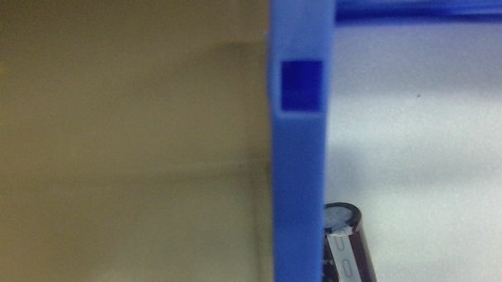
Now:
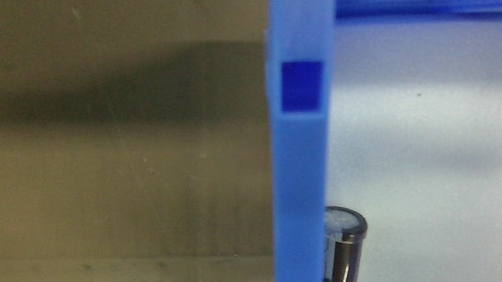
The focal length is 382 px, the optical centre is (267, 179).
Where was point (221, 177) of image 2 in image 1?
out of view
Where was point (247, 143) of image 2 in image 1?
out of view
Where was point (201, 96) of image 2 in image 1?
out of view
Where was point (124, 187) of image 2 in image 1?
out of view
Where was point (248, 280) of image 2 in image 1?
out of view
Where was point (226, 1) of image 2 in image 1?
out of view
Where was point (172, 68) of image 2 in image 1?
out of view
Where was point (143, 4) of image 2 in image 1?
out of view
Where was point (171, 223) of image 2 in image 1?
out of view
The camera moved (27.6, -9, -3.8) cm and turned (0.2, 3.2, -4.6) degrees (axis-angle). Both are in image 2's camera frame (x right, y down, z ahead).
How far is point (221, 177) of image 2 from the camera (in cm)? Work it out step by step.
Match in image 1: out of view, so can't triangulate
Depth by eye ≈ 28.9 cm
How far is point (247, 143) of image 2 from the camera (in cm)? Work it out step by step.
Match in image 1: out of view, so can't triangulate
Depth by eye ≈ 28.0 cm
